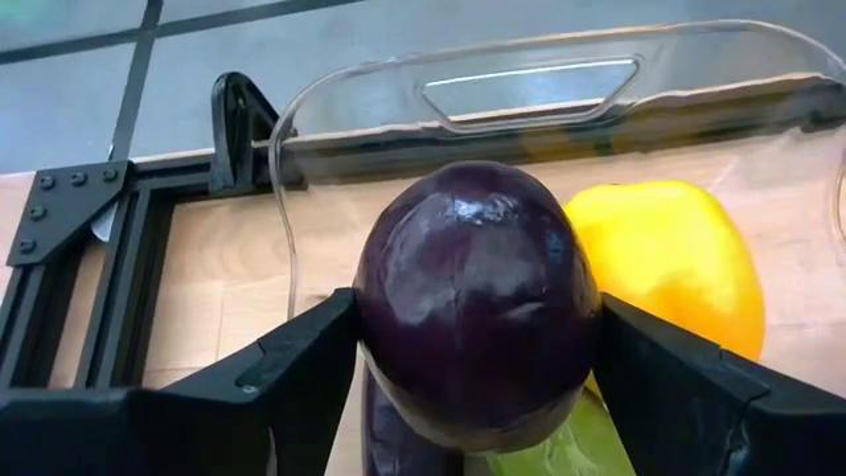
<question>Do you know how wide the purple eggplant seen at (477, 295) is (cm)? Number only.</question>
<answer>5.4</answer>
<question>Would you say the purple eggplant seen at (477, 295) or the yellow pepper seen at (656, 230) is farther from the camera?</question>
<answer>yellow pepper</answer>
